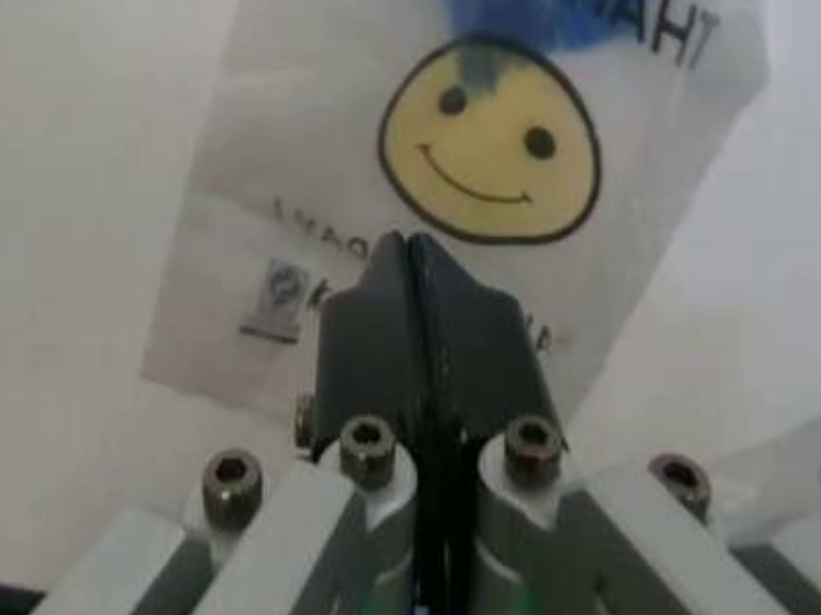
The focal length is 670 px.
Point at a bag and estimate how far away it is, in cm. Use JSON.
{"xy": [498, 48], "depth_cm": 32.4}
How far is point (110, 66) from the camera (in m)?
0.316
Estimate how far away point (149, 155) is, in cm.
33.6
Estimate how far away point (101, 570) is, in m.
0.071
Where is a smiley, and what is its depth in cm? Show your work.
Location: (488, 147)
Edges: (379, 140), (595, 140)
Span in pixels = 595 − 379 = 216 px
Actual span ≈ 11.8 cm
Distance = focal length × actual span ÷ span in pixels = 670 × 11.8 ÷ 216 = 36.6 cm
